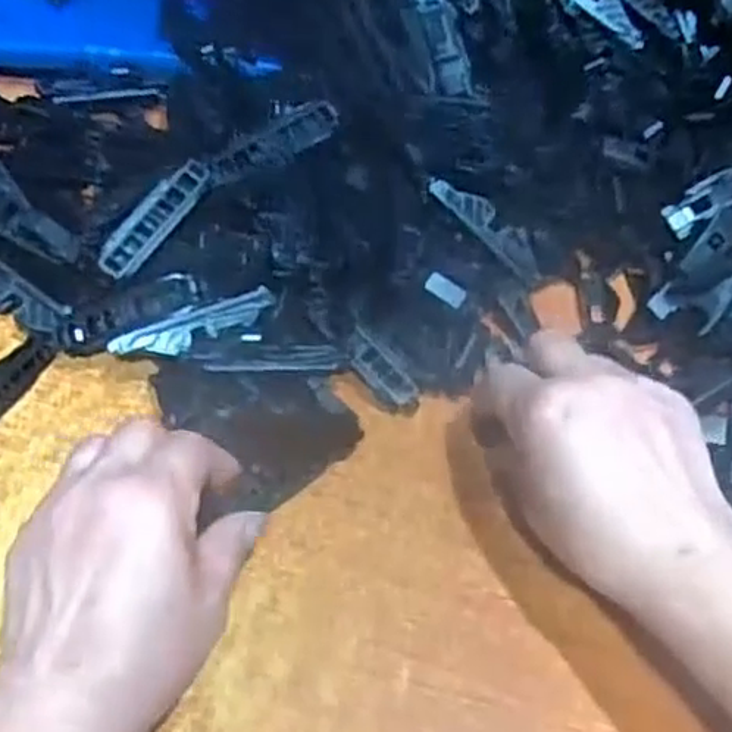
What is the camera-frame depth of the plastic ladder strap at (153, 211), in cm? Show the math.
Opposite edges: (206, 163), (103, 272)
Physical span across the line of sight ~ 7.5 cm
Span in the image = sqrt((206 - 103)**2 + (272 - 163)**2) = 150 px
Focal length ~ 930 px
Depth = focal length * physical span / span in the image = 930 * 7.5 / 150 = 46.5 cm
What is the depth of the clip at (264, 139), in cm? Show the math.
Opposite edges: (211, 177), (335, 108)
Physical span across the line of sight ~ 7.3 cm
Span in the image = sqrt((335 - 211)**2 + (177 - 108)**2) = 142 px
Depth = focal length * physical span / span in the image = 930 * 7.3 / 142 = 47.8 cm
